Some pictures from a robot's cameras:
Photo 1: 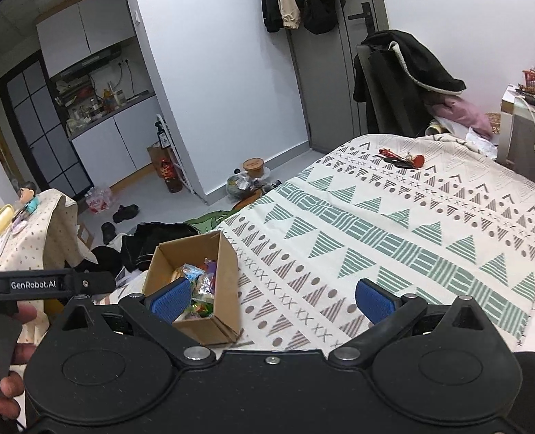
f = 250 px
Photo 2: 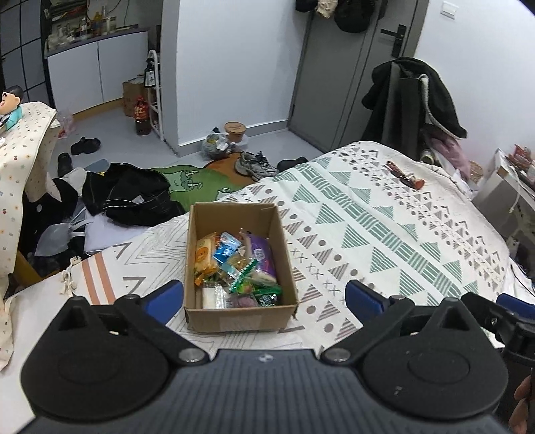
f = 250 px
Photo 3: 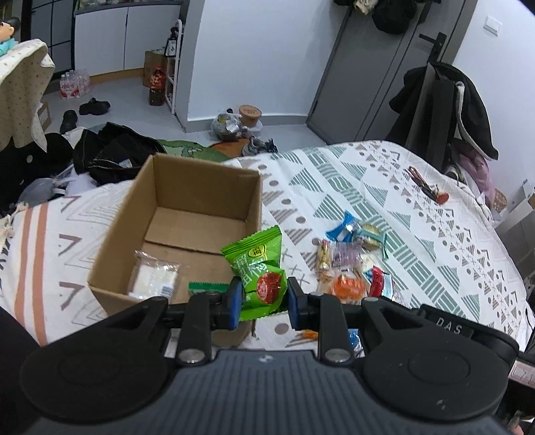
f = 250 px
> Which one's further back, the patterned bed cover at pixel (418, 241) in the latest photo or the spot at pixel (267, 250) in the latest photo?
the patterned bed cover at pixel (418, 241) in the latest photo
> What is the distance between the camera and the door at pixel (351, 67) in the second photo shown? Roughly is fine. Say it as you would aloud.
one hundred twenty-four centimetres
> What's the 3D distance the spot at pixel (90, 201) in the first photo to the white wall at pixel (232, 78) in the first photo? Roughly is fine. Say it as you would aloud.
one hundred sixty-seven centimetres
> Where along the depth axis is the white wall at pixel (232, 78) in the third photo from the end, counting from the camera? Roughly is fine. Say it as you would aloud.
one hundred thirty-eight centimetres
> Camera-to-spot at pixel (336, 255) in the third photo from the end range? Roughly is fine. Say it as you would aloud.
forty-eight centimetres
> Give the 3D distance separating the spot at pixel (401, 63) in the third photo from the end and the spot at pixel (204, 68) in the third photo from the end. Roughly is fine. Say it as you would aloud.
one hundred six centimetres
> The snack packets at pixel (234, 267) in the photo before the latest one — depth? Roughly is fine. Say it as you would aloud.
thirty-seven centimetres
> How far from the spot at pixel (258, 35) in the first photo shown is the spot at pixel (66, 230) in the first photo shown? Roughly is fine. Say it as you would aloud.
one hundred fifty-one centimetres
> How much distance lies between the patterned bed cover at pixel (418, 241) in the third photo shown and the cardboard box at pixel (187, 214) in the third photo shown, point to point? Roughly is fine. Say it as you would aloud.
forty-four centimetres
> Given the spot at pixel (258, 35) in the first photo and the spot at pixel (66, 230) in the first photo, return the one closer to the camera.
the spot at pixel (66, 230) in the first photo
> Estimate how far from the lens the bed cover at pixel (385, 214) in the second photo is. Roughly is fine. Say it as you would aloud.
sixty centimetres
